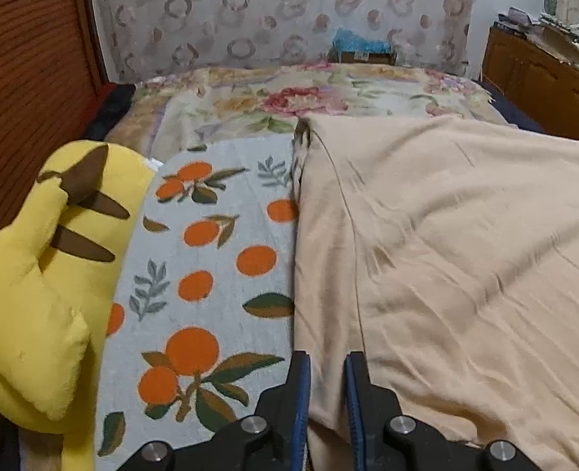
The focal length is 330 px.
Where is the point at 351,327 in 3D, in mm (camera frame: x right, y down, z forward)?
(26, 39, 132)

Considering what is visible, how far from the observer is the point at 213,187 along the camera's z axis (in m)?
0.21

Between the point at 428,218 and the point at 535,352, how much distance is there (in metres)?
0.10

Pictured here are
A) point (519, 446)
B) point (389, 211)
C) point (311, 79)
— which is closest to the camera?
point (519, 446)

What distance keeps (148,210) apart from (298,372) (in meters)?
0.16

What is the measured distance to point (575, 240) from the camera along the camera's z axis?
0.537ft

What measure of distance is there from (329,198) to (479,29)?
2286mm

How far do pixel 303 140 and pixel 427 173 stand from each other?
0.09 metres

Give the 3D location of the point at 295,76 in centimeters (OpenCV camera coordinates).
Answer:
(0.8, -59.0, 110.1)

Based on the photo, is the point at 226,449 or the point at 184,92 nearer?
the point at 226,449

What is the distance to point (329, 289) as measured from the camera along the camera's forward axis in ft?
0.48

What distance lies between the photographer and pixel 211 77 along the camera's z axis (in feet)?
3.57

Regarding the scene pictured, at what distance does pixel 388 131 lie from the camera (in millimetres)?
214

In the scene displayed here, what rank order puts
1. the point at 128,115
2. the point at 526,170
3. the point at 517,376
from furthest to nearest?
the point at 128,115 > the point at 526,170 > the point at 517,376

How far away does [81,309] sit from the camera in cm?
29.8

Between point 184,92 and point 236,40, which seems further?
point 236,40

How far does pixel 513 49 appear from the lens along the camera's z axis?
4.628ft

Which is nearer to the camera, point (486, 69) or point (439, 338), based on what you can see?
point (439, 338)

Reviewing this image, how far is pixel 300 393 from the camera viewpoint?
88 millimetres

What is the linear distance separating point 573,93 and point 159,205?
1826 mm

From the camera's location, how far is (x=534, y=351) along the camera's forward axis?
4.55 inches

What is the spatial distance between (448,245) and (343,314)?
75 mm

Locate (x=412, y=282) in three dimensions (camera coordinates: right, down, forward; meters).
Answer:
(0.059, 0.022, 0.147)
